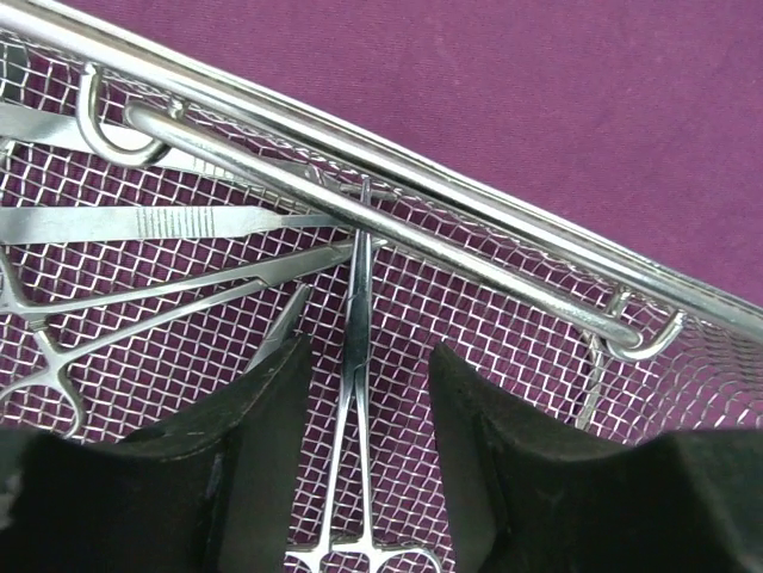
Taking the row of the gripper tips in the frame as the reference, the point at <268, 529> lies below it.
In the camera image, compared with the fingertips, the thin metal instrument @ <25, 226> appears higher.
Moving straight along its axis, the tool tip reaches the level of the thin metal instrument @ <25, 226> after 19 millimeters.
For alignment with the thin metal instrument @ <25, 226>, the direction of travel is left.
